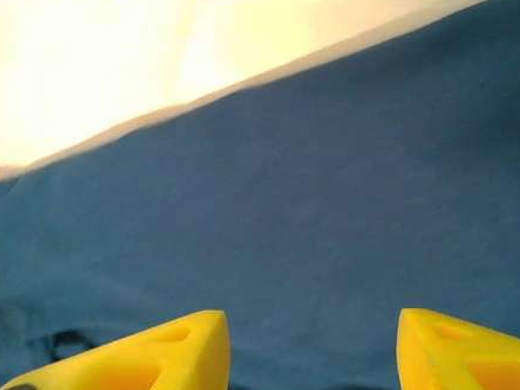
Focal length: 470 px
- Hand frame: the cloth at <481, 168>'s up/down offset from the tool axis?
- up: 1.7 centimetres
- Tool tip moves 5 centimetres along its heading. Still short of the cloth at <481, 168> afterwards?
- no
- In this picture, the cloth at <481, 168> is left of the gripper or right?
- right
